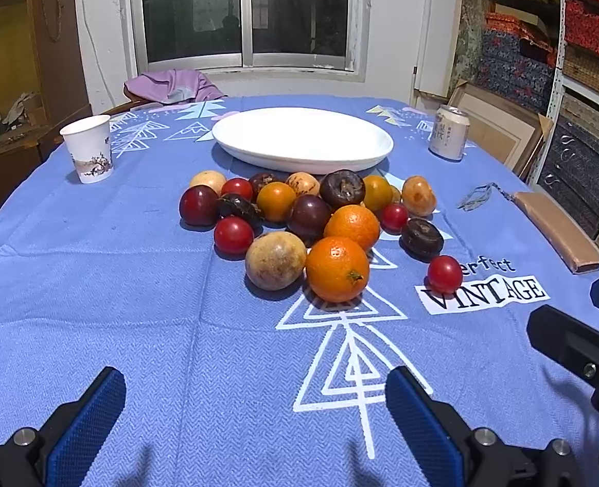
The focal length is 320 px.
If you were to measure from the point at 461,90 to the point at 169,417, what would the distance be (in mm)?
1832

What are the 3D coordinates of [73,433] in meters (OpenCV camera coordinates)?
(-0.057, 0.048, 0.055)

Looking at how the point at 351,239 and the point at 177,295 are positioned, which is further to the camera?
the point at 351,239

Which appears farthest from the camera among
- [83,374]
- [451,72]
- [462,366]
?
[451,72]

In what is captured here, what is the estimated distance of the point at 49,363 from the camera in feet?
0.500

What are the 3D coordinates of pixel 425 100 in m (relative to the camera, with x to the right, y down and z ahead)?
(0.714, -0.800, 1.538)

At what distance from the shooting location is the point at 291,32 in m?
1.372

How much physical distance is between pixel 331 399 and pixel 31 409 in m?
0.191

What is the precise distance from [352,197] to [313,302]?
0.097 meters

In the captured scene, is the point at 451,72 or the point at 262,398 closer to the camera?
the point at 262,398

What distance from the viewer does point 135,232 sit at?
276 millimetres

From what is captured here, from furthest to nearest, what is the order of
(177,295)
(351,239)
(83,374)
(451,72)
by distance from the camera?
(451,72)
(351,239)
(177,295)
(83,374)

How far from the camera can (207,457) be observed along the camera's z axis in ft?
0.424

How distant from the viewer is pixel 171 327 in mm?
192

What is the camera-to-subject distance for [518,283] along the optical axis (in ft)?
0.868

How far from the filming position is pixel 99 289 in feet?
0.696

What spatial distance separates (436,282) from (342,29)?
164.6 centimetres

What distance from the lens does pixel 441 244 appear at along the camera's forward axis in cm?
27.2

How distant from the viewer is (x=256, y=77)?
1.397m

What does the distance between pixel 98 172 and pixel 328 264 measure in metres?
0.345

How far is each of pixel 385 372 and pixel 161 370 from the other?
0.449 feet

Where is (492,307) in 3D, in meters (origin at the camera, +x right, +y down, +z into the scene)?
(0.166, 0.048, 0.230)

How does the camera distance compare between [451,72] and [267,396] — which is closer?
[267,396]
